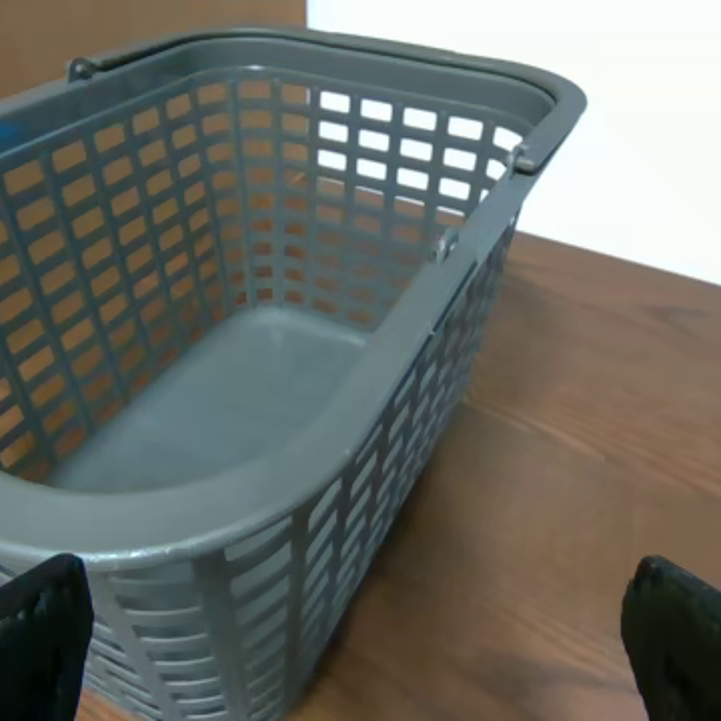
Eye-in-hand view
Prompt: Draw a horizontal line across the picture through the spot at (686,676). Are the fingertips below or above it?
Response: The fingertips appear above the spot at (686,676) in the picture.

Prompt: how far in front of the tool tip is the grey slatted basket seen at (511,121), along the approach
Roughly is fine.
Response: Something like 38 cm.

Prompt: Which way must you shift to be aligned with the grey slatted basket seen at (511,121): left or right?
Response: My answer: right.

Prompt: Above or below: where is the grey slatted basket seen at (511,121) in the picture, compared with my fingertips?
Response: In the picture, the grey slatted basket seen at (511,121) is above the fingertips.

